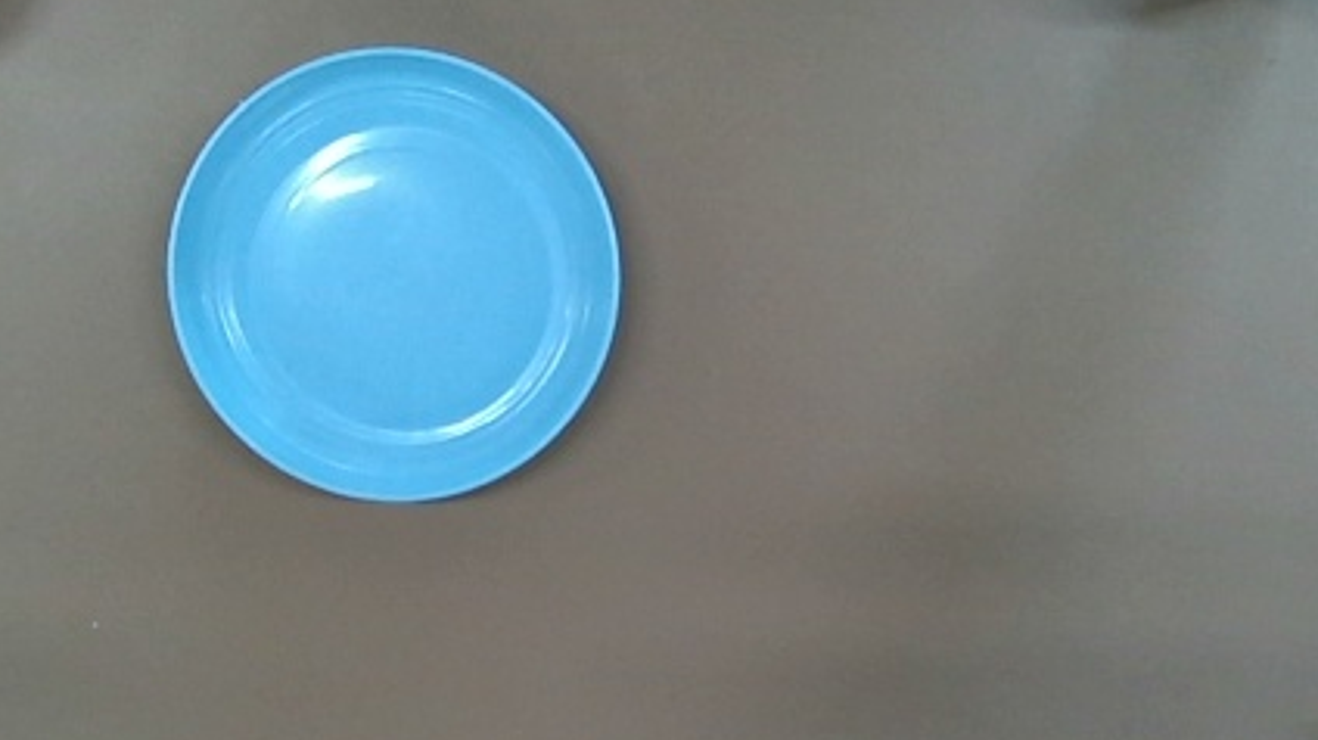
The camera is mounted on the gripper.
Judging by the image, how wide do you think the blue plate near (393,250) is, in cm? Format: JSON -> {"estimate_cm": 20}
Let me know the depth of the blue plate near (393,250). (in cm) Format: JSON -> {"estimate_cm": 55}
